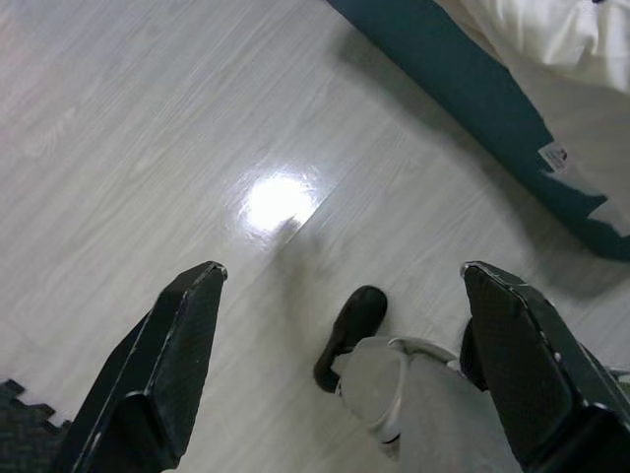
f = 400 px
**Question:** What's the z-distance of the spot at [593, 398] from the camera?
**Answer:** 6.5 cm

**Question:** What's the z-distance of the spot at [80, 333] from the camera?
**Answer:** 67.3 cm

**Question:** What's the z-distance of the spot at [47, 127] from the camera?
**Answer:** 67.3 cm

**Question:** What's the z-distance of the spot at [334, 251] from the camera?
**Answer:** 69.8 cm

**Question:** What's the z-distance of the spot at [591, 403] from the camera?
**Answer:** 6.4 cm

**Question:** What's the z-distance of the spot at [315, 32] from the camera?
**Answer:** 69.7 cm

